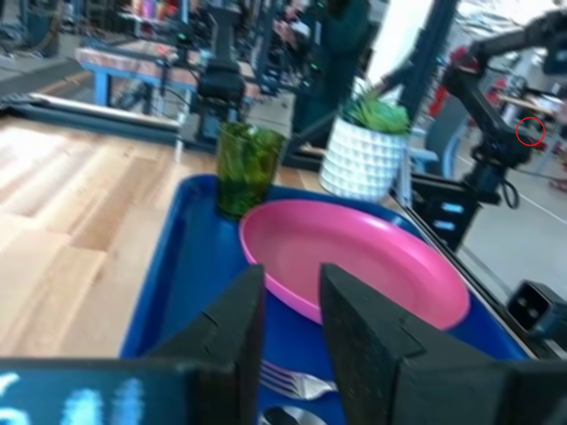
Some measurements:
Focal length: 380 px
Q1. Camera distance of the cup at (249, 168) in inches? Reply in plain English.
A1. 19.2 inches, roughly.

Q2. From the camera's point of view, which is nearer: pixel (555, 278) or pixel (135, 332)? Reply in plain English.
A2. The nearer one is pixel (135, 332).

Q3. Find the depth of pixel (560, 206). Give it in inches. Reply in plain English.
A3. Around 163.9 inches.

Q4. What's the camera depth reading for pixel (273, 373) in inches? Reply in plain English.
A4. Somewhere near 11.7 inches.

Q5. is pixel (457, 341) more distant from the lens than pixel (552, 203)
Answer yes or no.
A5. no

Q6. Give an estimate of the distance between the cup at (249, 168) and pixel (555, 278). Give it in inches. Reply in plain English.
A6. About 111.0 inches.

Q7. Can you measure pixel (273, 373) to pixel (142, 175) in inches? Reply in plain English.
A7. About 15.5 inches, straight-line.

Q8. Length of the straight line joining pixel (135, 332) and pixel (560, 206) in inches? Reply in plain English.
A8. Around 193.8 inches.

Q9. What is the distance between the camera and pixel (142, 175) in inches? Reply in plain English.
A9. Approximately 22.7 inches.

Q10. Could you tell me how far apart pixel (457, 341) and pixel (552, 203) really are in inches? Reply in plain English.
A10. Roughly 194.1 inches in a straight line.

